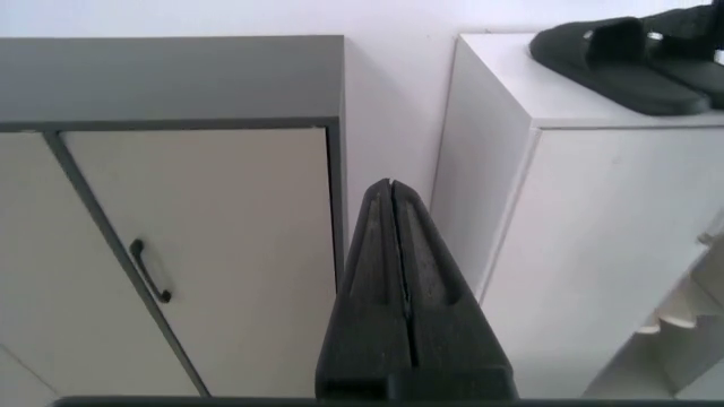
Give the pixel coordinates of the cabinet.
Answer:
[170,68]

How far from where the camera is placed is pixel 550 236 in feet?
1.262

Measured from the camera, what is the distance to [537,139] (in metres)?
0.314

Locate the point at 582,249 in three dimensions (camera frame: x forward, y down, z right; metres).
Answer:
(0.397, 0.044, 0.238)

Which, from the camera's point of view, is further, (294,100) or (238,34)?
(238,34)

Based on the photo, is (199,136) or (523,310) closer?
(199,136)

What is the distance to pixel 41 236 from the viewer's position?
1.215 ft

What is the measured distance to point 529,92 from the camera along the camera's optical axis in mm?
345

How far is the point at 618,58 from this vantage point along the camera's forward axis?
377 mm

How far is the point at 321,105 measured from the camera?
12.73 inches

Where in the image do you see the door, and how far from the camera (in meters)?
(204, 249), 0.392 meters

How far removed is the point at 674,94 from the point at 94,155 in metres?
0.499

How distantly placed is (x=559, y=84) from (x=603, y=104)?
52 mm

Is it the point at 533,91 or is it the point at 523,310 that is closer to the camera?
the point at 533,91

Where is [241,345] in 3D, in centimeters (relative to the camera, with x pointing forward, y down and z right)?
(51.2, 19.0, -16.7)

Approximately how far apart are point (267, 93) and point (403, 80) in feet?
0.839

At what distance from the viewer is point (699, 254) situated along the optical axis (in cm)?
40.4

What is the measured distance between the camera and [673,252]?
1.315ft

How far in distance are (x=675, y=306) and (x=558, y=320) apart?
264 mm
